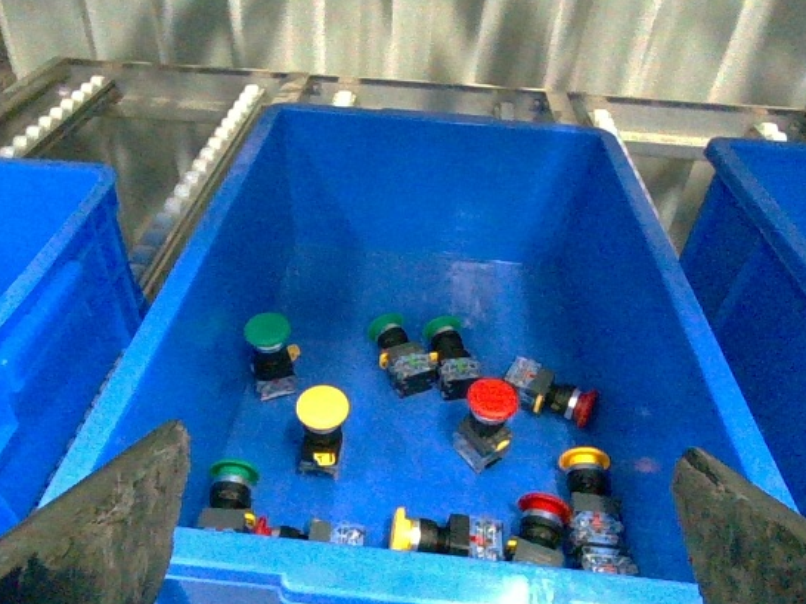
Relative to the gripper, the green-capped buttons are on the left.
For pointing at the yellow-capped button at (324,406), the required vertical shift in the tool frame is down.
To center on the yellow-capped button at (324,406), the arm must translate left.
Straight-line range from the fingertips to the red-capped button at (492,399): 14.3 inches.
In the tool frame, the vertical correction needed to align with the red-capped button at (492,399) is 8.2 inches down.
